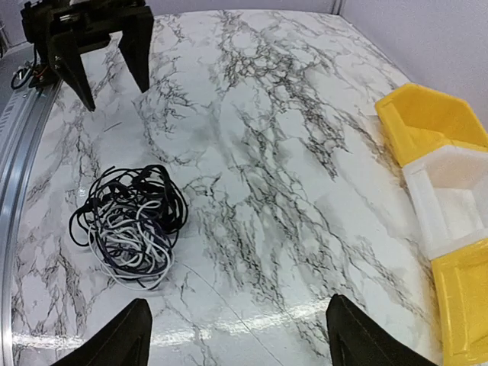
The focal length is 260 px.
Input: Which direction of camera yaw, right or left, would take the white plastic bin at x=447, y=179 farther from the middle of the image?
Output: Left.
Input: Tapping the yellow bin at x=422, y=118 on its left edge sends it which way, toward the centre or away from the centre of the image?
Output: Away from the centre.
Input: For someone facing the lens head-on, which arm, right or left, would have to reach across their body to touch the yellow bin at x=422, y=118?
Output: Right.
